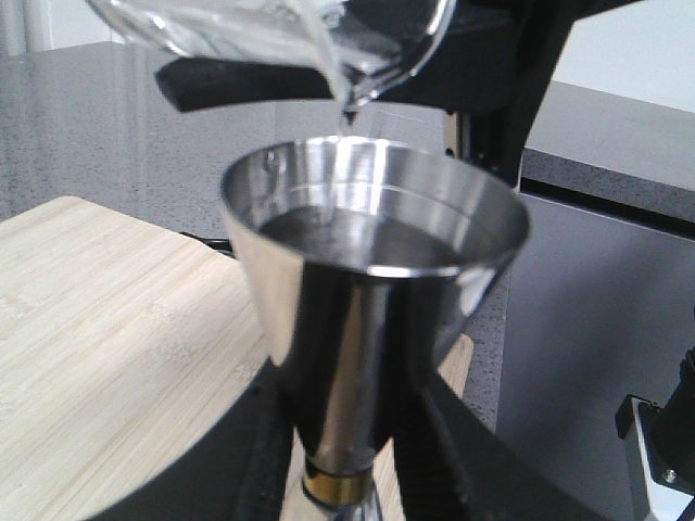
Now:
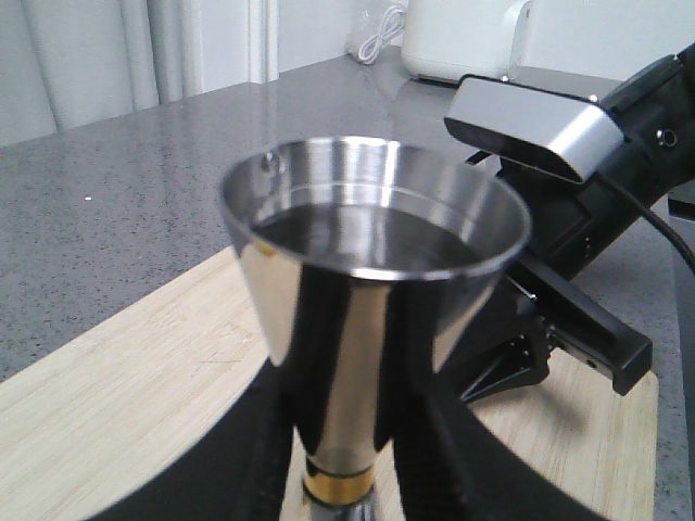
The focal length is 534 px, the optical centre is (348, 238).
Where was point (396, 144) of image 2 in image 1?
moved
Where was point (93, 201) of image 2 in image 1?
out of view
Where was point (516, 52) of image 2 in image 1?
hidden
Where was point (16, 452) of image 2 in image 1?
out of view
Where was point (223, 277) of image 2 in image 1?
[14, 245]
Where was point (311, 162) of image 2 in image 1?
moved
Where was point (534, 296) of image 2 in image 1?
hidden
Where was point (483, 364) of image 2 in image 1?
hidden
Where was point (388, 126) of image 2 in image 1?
hidden
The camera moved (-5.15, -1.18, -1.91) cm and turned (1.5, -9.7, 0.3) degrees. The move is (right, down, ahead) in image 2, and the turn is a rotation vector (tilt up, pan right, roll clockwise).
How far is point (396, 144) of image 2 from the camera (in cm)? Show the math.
In image 1: it moved, so can't triangulate
Depth by eye ≈ 9.7 cm
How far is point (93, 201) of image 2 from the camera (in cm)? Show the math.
In image 1: out of view, so can't triangulate
Depth by eye ≈ 46.2 cm
